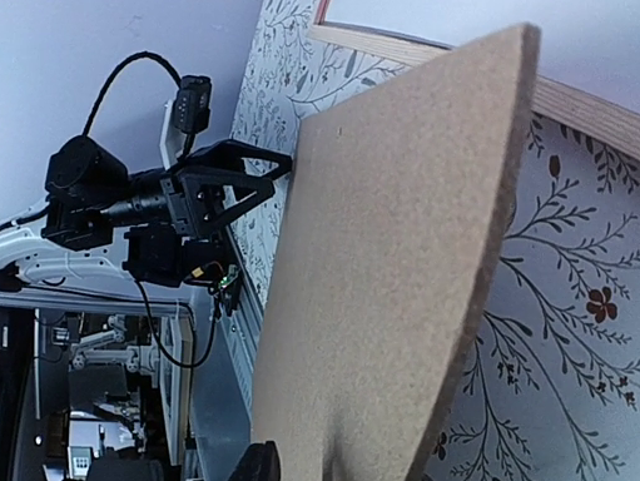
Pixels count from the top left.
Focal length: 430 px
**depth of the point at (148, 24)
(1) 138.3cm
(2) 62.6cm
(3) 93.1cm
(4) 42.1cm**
2

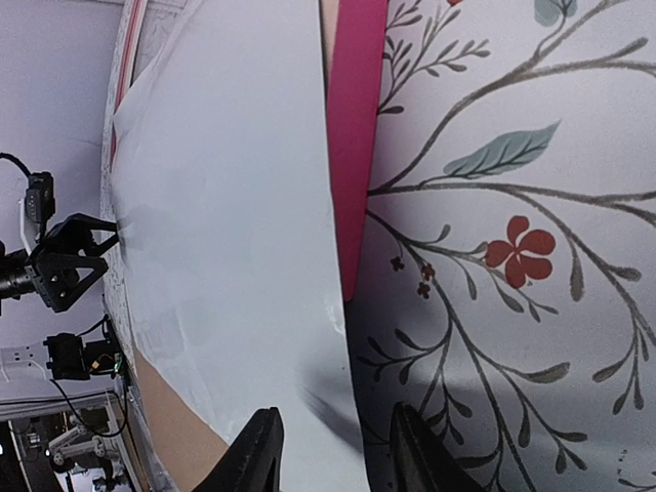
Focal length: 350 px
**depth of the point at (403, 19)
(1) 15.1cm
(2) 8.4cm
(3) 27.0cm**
2

